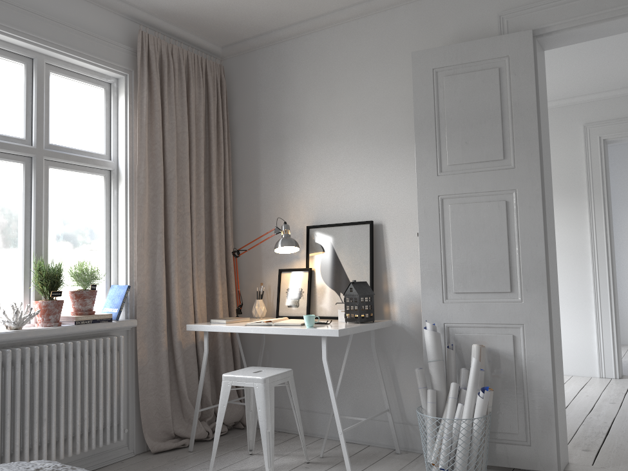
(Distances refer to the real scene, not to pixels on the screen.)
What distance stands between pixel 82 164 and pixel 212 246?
3.36ft

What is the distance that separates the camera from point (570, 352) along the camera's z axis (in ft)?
18.8

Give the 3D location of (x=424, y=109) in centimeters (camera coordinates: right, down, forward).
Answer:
(64, -73, 330)

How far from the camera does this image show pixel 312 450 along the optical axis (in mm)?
3470

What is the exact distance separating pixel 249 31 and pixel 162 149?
1072 mm

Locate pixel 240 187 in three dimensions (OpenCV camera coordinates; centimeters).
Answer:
(-54, -36, 423)

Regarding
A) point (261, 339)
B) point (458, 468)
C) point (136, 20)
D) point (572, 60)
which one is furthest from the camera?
point (572, 60)

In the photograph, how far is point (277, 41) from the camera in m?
4.09

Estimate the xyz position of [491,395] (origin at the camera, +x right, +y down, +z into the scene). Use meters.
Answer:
(0.89, 0.80, 2.87)

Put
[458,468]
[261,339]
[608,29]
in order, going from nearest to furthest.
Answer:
[458,468]
[608,29]
[261,339]

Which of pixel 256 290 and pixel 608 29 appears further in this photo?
pixel 256 290

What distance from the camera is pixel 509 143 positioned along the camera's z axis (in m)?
3.11

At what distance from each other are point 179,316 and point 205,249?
0.57m

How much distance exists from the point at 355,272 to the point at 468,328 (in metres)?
0.79

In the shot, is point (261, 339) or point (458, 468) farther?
point (261, 339)

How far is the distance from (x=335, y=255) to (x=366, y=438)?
3.80ft

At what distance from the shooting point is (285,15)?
12.4 feet

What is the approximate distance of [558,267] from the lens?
584 centimetres

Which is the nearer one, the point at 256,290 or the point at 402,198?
the point at 402,198

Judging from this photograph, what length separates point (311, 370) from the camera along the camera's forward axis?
3816 mm

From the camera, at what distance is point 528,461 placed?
2.98 meters

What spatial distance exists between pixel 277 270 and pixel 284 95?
49.0 inches

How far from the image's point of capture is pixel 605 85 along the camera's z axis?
545 cm
